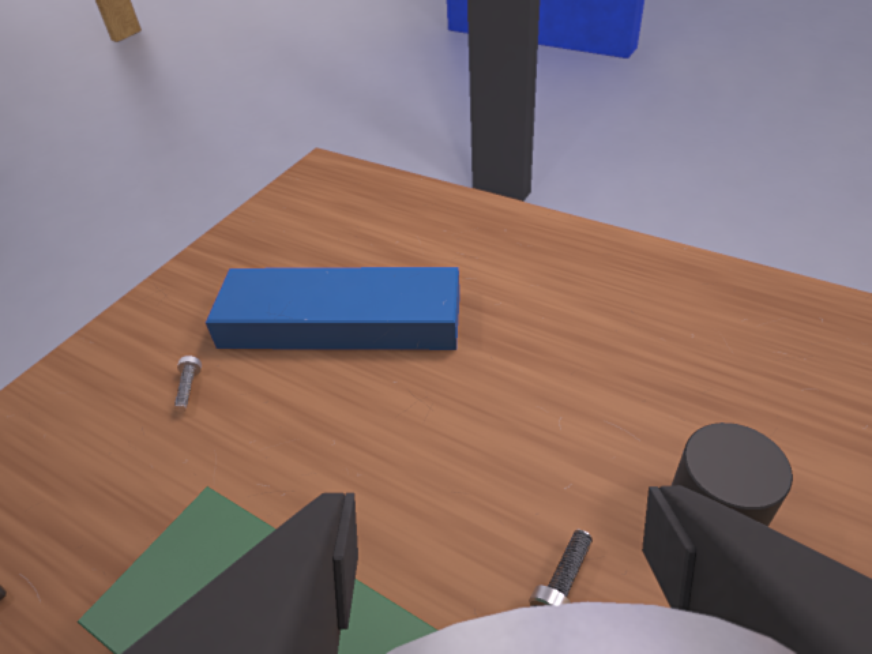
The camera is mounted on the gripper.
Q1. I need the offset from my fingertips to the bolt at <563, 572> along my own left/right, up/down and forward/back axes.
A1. right 3.3 cm; down 7.2 cm; forward 7.1 cm

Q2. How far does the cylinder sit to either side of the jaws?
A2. right 9.5 cm

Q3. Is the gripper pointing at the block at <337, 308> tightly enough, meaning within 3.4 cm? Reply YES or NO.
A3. NO

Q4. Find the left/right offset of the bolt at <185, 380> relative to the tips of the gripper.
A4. left 13.5 cm

